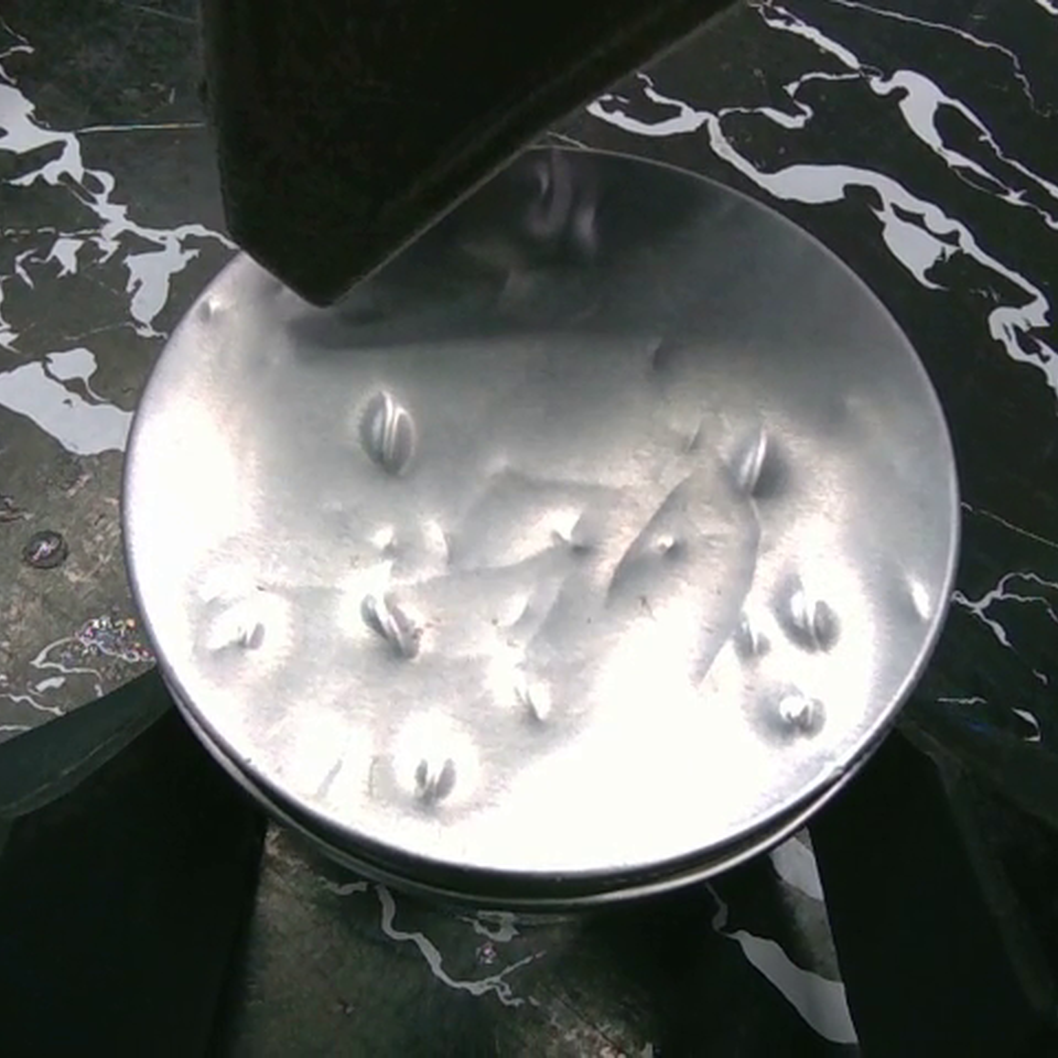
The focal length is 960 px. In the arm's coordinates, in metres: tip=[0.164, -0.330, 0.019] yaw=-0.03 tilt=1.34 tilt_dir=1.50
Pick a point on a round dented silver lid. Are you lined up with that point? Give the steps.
Round dented silver lid: at (541, 497)
Spot straight below the gripper: (531, 651)
Offset right in the image ≈ -0.008 m
Offset up in the image ≈ -0.006 m, ignoring height (the point only appears above the landing spot because of the viewpoint)
Image right, in the arm's axes = (cos(yaw), sin(yaw)) = (cos(-0.03), sin(-0.03)) = (1.000, -0.030)
Image up, in the arm's axes = (-sin(yaw), cos(yaw)) = (0.030, 1.000)
Move = offset right * image right + offset up * image up = -0.008 * (1.000, -0.030) + (-0.006) * (0.030, 1.000) = (-0.008, -0.006) m
Target = tip + move = (0.164, -0.330) + (-0.008, -0.006) = (0.156, -0.336) m
Length of the move = sqrt((-0.008)^2 + (-0.006)^2) = 0.010 m
Lined up (within 0.02 m)? 0.010 < 0.02, so yes
